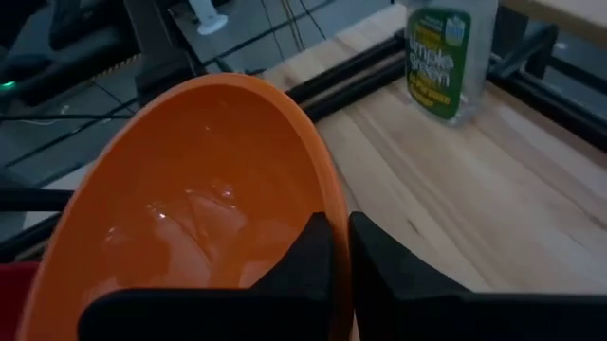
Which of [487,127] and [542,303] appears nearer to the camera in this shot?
[542,303]

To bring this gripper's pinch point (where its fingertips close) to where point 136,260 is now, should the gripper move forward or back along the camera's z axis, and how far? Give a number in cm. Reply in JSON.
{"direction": "forward", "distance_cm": 8.4}

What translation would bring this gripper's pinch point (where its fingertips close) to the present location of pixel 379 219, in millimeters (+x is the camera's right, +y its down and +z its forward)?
(71, 33, 230)

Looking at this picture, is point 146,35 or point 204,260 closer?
point 204,260

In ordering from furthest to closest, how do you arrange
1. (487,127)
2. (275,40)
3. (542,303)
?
(275,40) → (487,127) → (542,303)

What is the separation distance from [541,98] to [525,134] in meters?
0.05

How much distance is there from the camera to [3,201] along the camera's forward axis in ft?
1.17

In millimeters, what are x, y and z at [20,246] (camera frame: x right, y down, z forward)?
(-415, 108, 445)

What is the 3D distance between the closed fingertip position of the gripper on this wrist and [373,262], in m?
0.04

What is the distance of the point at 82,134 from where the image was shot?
2110 millimetres

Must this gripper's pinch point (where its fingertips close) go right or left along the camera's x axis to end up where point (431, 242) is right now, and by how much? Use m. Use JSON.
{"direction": "right", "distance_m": 0.115}

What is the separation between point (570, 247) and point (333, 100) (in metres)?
0.32

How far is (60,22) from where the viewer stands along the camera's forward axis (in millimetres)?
802

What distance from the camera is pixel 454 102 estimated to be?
0.35m

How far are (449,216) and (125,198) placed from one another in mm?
292

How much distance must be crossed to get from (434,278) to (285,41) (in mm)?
1868

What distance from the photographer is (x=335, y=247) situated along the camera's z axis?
93mm

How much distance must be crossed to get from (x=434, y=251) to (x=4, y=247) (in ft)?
1.90

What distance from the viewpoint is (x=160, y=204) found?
0.663ft

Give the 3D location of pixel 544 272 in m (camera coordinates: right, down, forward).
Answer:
(0.207, 0.087, 0.264)

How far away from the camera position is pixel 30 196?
1.225 feet

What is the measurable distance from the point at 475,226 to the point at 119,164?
12.26 inches

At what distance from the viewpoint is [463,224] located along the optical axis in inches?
12.17

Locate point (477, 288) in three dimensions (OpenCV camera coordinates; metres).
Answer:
(0.153, 0.103, 0.272)

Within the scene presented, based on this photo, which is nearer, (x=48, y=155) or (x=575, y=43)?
(x=575, y=43)

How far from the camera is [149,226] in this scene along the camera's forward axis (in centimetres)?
19.9

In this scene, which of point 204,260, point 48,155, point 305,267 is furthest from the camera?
point 48,155
